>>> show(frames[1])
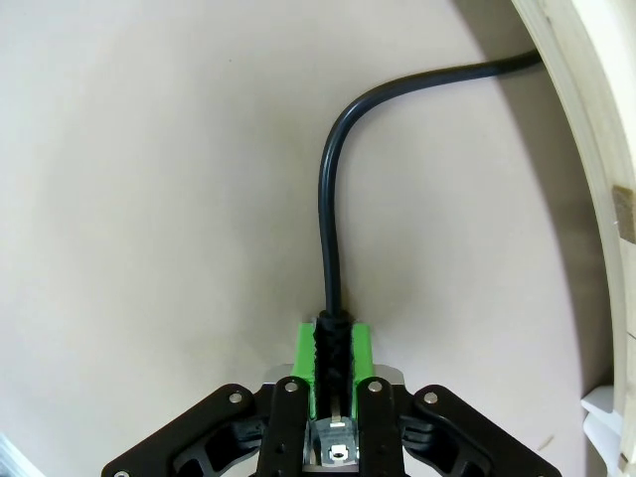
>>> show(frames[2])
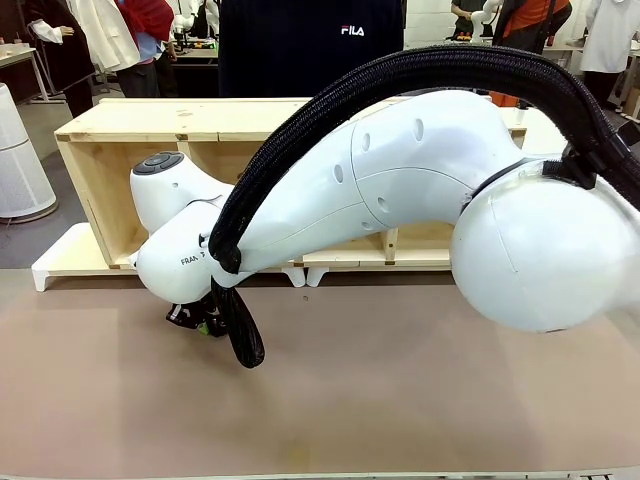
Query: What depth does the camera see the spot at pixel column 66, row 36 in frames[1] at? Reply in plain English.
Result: Close to 11.4 centimeters.
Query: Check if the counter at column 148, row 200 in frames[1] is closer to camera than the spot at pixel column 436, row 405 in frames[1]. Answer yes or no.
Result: No
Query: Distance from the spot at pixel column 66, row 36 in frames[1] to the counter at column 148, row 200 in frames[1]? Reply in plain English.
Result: I get 9.2 centimeters.
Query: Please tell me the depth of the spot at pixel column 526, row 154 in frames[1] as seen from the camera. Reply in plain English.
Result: I'd estimate 14.1 centimeters.
